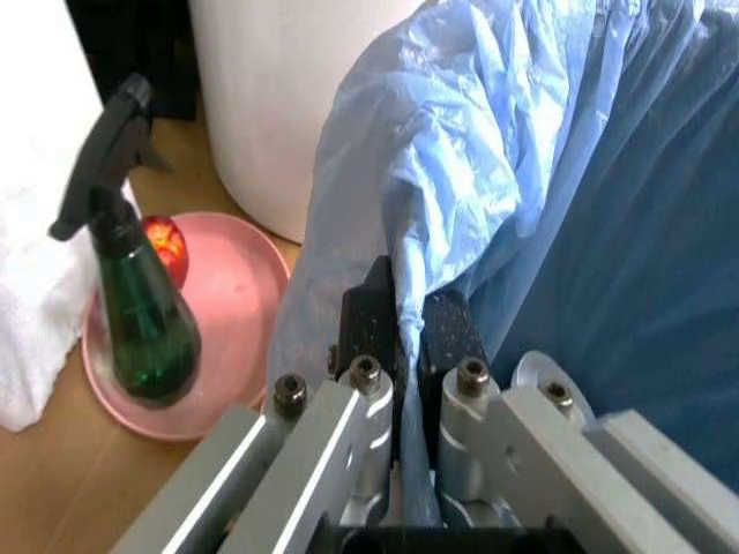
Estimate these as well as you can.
- Estimate depth: the white pot at (x=290, y=104). (in millimeters) Number only.
= 382
- Which is the more faraway one, the spot at pixel (x=151, y=450) or the bag at (x=462, y=173)?
= spot at pixel (x=151, y=450)
- Distance of the spot at pixel (x=274, y=152) from the lens in millimeters? Number only.
= 425
- In this picture, how far from the camera is the pink dish at (x=231, y=313) in millimeters? Number only.
= 431
- closer to camera: the spot at pixel (x=415, y=103) or the green spray bottle?
= spot at pixel (x=415, y=103)
- What distance separates the spot at pixel (x=112, y=143) from the spot at pixel (x=236, y=110) in millimeters? Number only.
= 198
